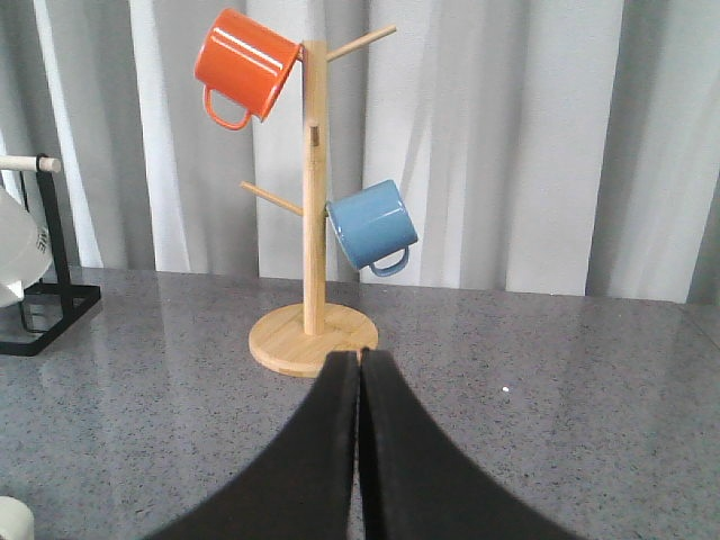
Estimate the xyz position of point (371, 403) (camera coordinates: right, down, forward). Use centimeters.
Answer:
(0.1, 2.4, 9.1)

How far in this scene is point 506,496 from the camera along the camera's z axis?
6.6 cm

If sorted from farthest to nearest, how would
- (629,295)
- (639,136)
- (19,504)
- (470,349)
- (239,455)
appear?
(629,295) > (639,136) > (470,349) > (239,455) > (19,504)

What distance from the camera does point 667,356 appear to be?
0.563 m

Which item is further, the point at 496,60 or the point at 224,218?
the point at 224,218

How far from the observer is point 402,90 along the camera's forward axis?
0.608 meters

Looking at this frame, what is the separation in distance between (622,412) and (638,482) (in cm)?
8.2

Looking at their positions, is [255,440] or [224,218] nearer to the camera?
[255,440]

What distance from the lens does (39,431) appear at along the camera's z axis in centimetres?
43.4

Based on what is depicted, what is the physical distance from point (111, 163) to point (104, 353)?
27.0 centimetres

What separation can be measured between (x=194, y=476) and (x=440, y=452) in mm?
367

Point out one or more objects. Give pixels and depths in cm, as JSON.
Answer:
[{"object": "wooden mug tree", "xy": [314, 327], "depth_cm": 55.3}]

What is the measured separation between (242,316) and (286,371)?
0.409 ft

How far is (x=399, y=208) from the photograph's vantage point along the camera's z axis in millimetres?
498

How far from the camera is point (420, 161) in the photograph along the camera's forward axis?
0.634 metres

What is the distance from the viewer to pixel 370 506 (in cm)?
9.0

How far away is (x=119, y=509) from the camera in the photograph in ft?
1.202

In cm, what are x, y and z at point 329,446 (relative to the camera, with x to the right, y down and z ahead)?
(-0.5, 2.6, 7.7)
